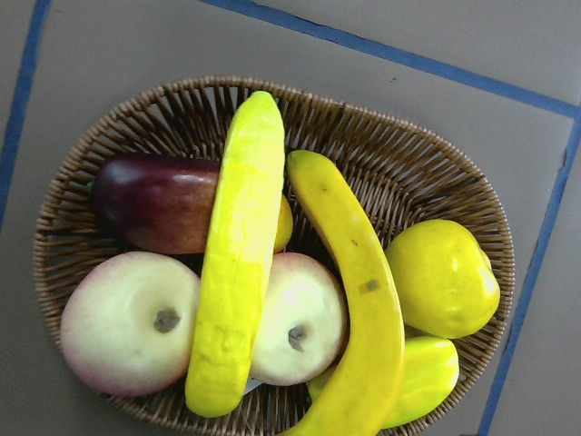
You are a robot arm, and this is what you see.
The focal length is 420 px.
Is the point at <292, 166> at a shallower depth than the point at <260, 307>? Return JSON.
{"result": false}
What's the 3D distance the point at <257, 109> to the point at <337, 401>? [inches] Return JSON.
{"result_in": 6.5}
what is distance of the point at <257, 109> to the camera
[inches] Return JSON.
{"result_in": 9.2}
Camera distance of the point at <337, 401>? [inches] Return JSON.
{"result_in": 9.0}
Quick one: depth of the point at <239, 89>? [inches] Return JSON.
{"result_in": 10.1}
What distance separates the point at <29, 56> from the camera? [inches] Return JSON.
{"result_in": 10.8}
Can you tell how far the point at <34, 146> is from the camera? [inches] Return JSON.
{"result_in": 11.1}
